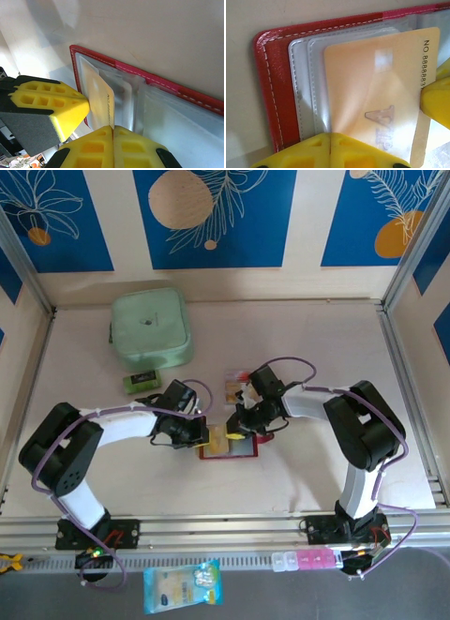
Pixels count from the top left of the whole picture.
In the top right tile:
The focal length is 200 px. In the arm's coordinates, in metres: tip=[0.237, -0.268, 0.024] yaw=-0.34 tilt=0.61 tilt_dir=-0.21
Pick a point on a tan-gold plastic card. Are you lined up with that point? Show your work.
Tan-gold plastic card: at (373, 94)
Spot straight below the gripper: (322, 135)
Gap right in the image ≈ 0.020 m
Gap up in the image ≈ 0.022 m
Image right, in the arm's axes = (cos(yaw), sin(yaw)) = (cos(-0.34), sin(-0.34)) = (0.943, -0.333)
Image up, in the arm's axes = (-sin(yaw), cos(yaw)) = (0.333, 0.943)
Move = gap right * image right + gap up * image up = 0.020 * (0.943, -0.333) + 0.022 * (0.333, 0.943) = (0.026, 0.014) m
Goal = tip + move = (0.237, -0.268) + (0.026, 0.014) = (0.263, -0.254) m
Length of the move = sqrt(0.026^2 + 0.014^2) = 0.030 m
Lined up (within 0.02 m)? 0.030 >= 0.02, so no
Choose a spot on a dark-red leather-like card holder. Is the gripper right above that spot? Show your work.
Dark-red leather-like card holder: at (269, 84)
Spot straight below the gripper: (322, 135)
Gap right in the image ≈ -0.023 m
Gap up in the image ≈ 0.036 m
Image right, in the arm's axes = (cos(yaw), sin(yaw)) = (cos(-0.34), sin(-0.34)) = (0.943, -0.333)
Image up, in the arm's axes = (-sin(yaw), cos(yaw)) = (0.333, 0.943)
Move = gap right * image right + gap up * image up = -0.023 * (0.943, -0.333) + 0.036 * (0.333, 0.943) = (-0.010, 0.042) m
Goal = tip + move = (0.237, -0.268) + (-0.010, 0.042) = (0.227, -0.226) m
Length of the move = sqrt((-0.010)^2 + 0.042^2) = 0.043 m
Lined up (within 0.02 m)? 0.043 >= 0.02, so no
